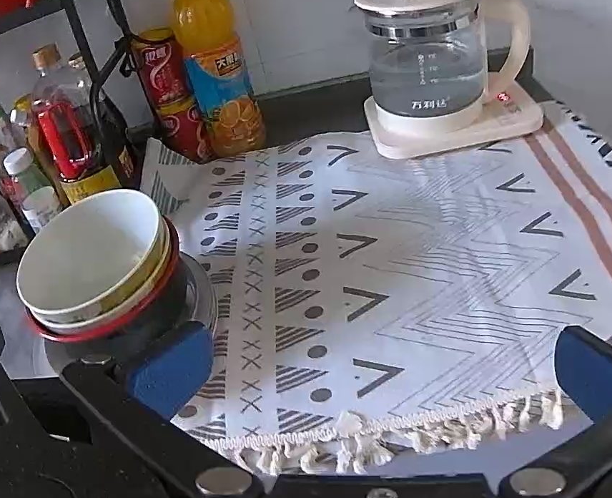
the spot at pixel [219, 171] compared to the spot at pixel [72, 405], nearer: the spot at pixel [72, 405]
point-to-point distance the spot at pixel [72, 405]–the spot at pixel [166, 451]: 25 millimeters
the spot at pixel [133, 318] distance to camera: 416 millimeters
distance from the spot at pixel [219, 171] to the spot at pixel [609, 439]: 700 millimeters
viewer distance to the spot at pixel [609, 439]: 62 millimeters
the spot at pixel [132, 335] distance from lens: 432 millimeters
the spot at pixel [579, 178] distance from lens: 553 millimeters
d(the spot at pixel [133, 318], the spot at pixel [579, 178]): 495 millimeters
